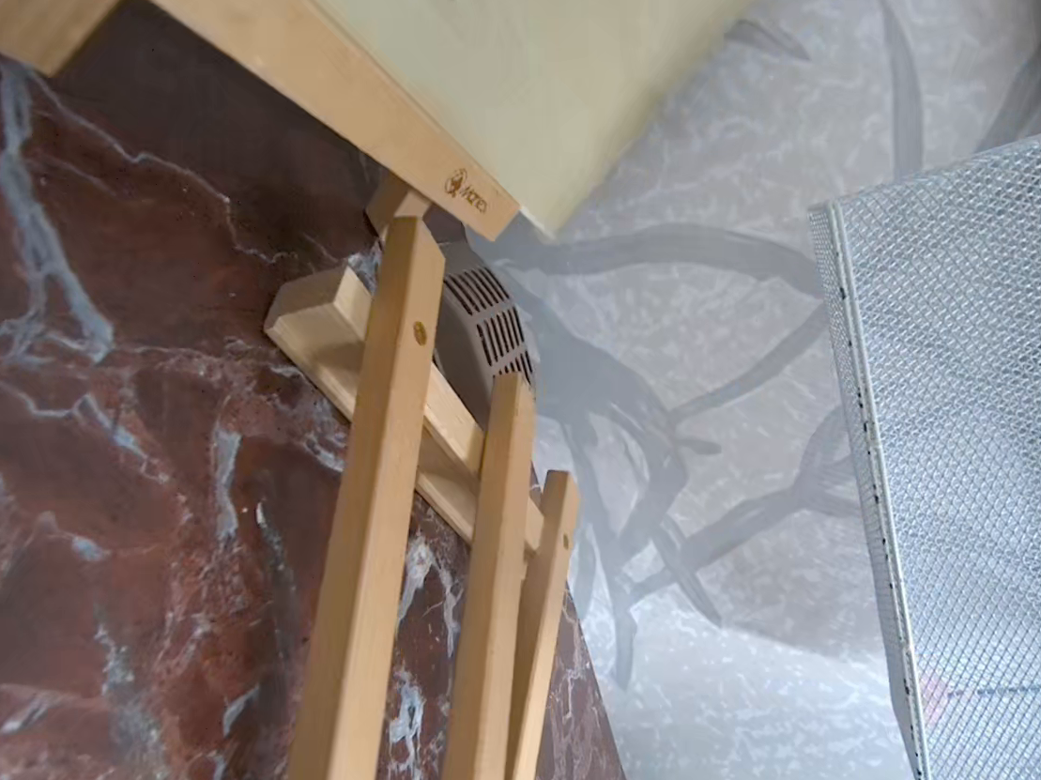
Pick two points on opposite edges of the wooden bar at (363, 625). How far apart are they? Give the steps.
True size ≈ 2.0 cm
Edges: (314, 618), (394, 630)
Apparent size = √((394 - 314)² + (630 - 618)²) = 81 px
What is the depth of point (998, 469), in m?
0.436
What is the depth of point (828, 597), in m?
0.494
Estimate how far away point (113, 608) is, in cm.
13.6
